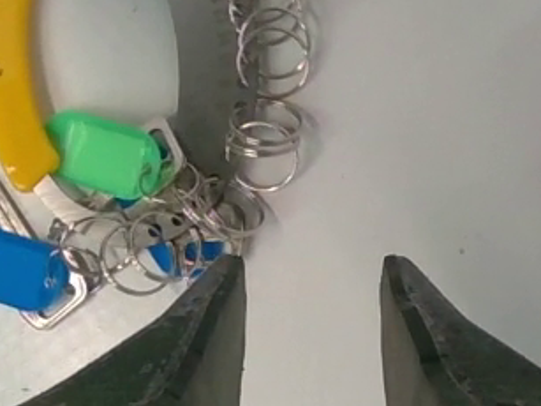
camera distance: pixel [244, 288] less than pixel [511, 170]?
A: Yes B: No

A

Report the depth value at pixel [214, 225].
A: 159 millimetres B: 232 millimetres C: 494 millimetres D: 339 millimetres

B

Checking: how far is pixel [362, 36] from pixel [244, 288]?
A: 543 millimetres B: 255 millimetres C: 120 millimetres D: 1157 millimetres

C

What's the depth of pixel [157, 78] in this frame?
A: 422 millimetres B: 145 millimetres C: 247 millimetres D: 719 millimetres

C

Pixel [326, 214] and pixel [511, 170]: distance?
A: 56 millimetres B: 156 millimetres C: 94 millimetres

A

